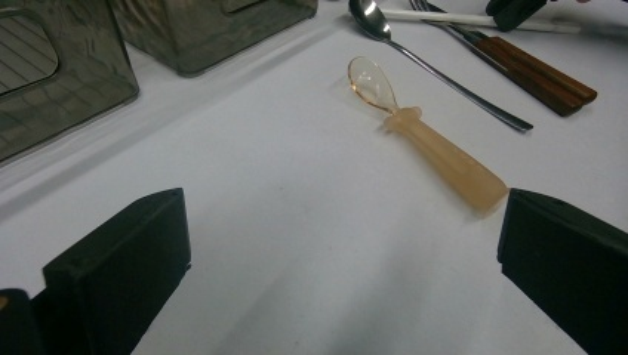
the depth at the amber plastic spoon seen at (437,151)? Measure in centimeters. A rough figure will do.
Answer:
18 cm
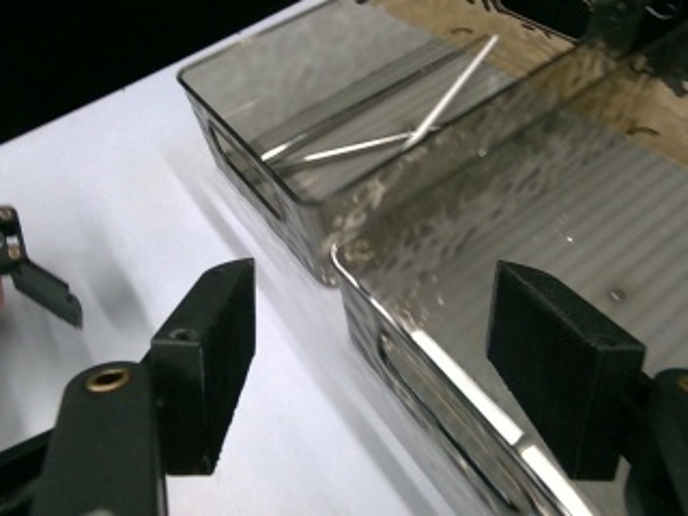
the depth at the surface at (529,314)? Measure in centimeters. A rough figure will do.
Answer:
9 cm
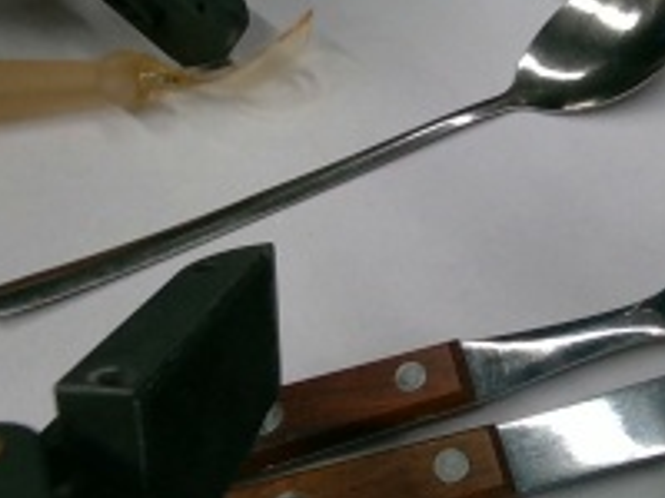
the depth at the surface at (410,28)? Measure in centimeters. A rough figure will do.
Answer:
21 cm
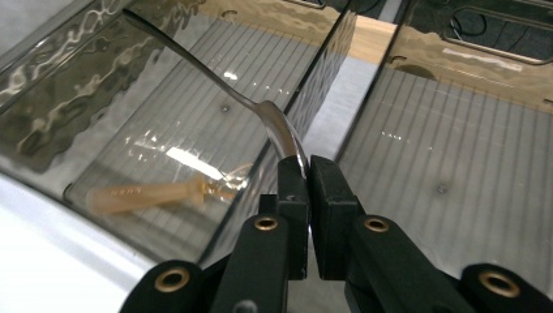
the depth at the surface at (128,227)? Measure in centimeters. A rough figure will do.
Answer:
20 cm
